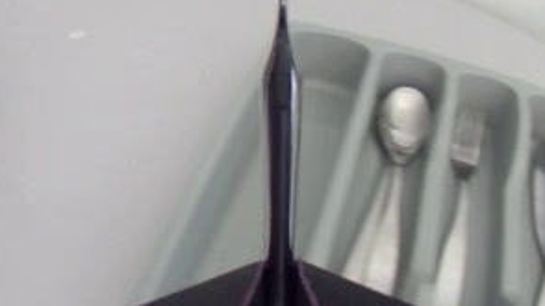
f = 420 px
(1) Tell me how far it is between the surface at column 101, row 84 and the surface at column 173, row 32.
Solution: 107 mm
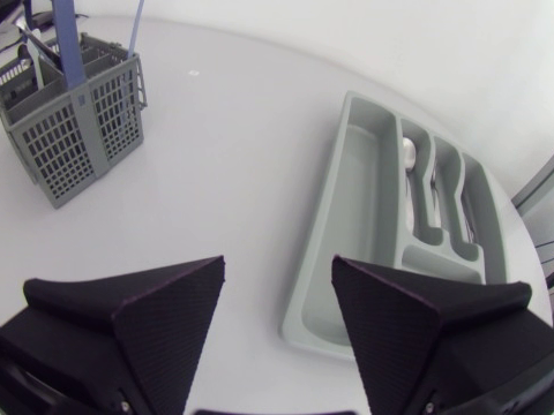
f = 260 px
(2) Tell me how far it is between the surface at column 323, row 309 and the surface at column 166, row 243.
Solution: 156 mm
